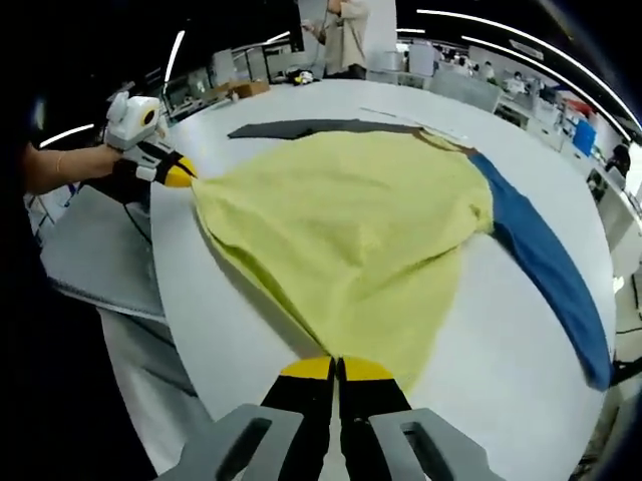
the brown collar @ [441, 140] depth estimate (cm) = 32.5
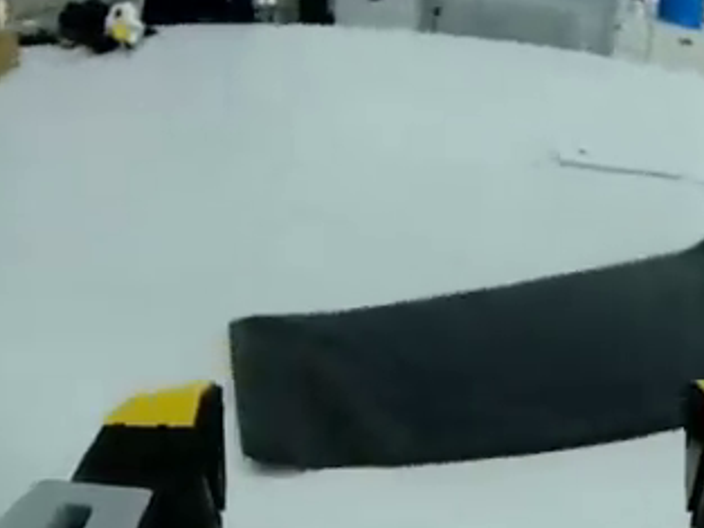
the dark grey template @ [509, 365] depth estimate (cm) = 21.7
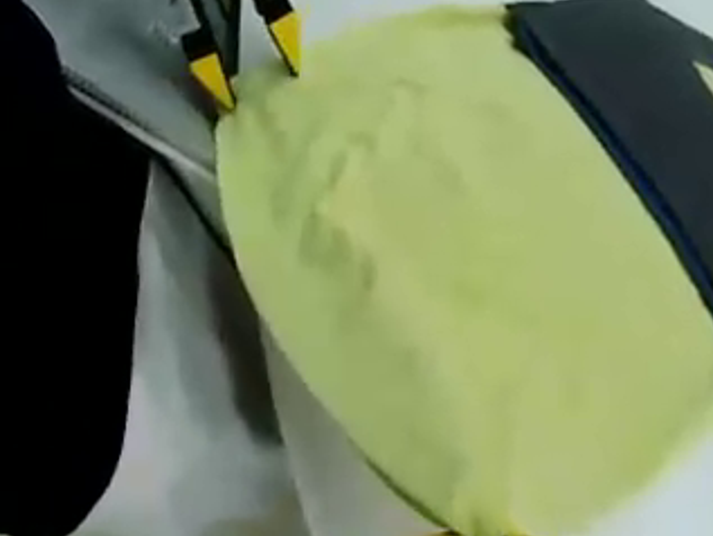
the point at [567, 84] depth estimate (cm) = 29.0
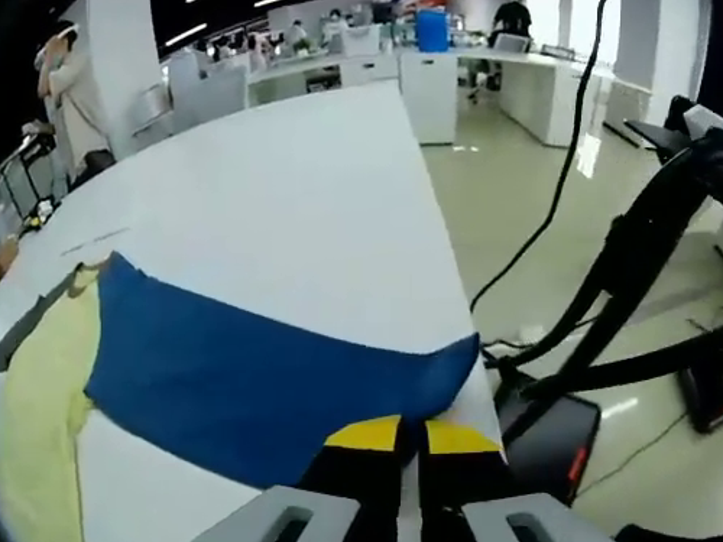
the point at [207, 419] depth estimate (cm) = 15.3
